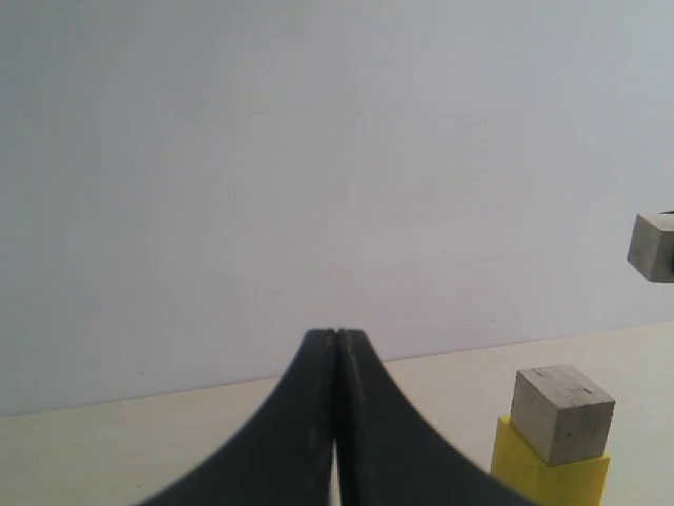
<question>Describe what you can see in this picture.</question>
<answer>A pale tan surface stretches in front of a plain, light grey wall. On the right, a greyish block rests on top of a yellow one, and another greyish block is partly visible near the right edge. Dark, pointed gripper parts reach up from the bottom centre.</answer>
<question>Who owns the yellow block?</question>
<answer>I can't tell from the photo who owns it.</answer>
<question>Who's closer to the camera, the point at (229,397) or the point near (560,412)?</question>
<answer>The point near (560,412)</answer>
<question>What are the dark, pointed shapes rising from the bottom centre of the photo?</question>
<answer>They look like the fingers of the gripper that the camera is mounted on.</answer>
